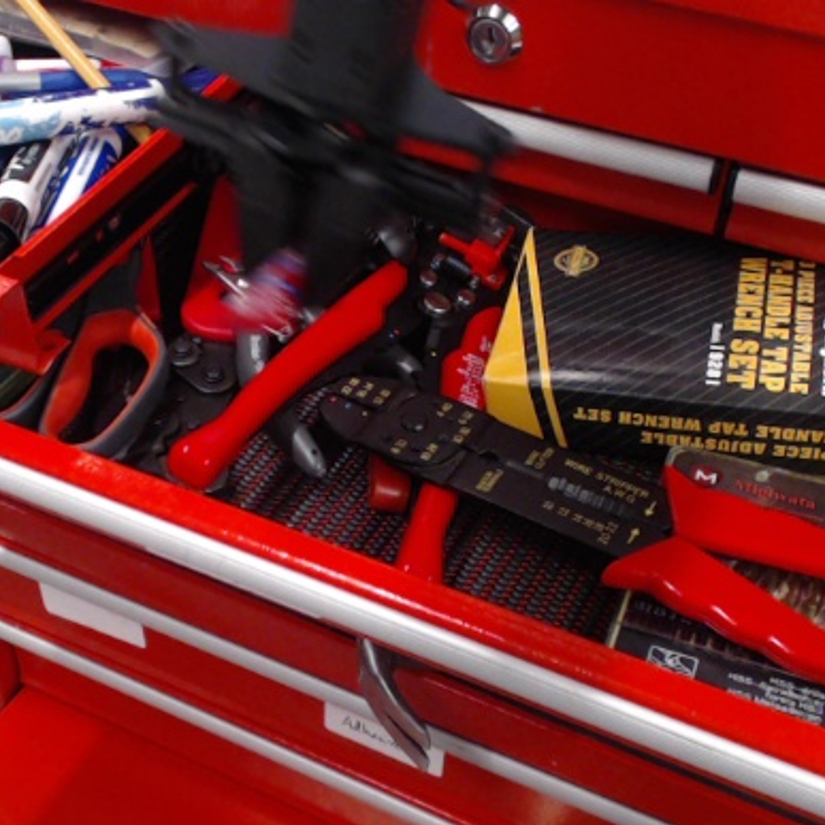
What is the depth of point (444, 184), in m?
0.359
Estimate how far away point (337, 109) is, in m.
0.340
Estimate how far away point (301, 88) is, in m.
0.341
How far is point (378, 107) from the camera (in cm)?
34.4
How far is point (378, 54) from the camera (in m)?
0.328
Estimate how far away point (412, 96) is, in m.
0.352
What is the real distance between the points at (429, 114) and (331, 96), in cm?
2.7
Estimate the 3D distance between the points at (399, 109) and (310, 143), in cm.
2.9
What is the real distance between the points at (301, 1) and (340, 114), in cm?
3.0
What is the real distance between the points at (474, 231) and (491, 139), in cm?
2.6
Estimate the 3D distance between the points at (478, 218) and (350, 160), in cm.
3.9
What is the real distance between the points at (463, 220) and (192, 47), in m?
0.086
